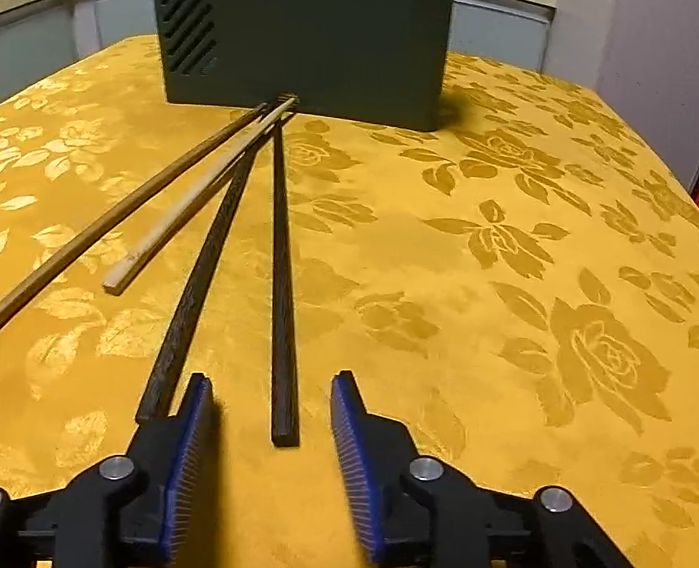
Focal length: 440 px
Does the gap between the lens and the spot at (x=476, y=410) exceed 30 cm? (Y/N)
N.
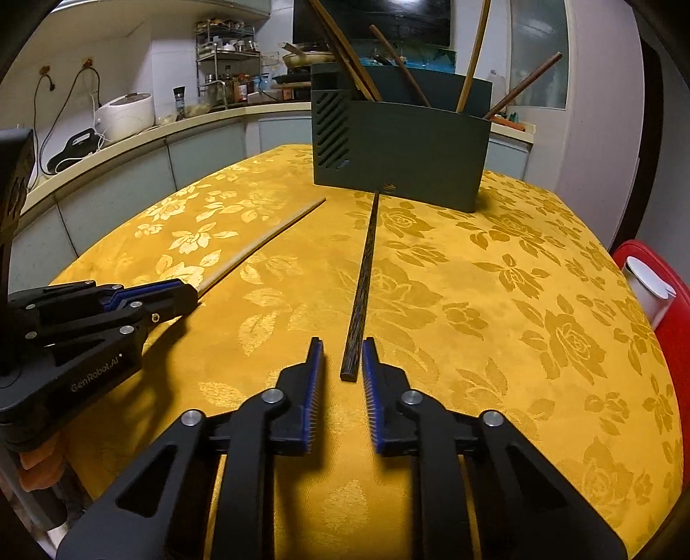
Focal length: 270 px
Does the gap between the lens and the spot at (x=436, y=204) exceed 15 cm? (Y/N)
Y.
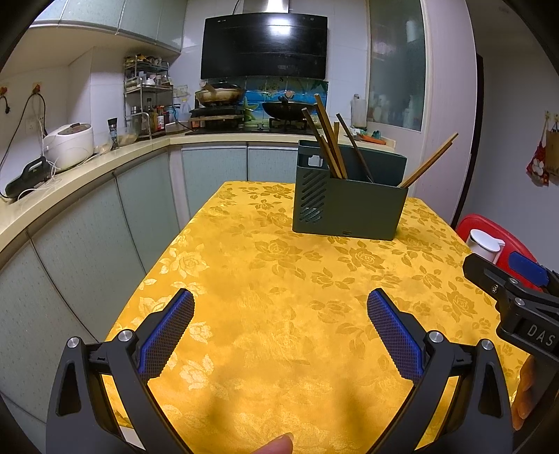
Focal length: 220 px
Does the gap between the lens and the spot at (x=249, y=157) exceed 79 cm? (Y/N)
Y.
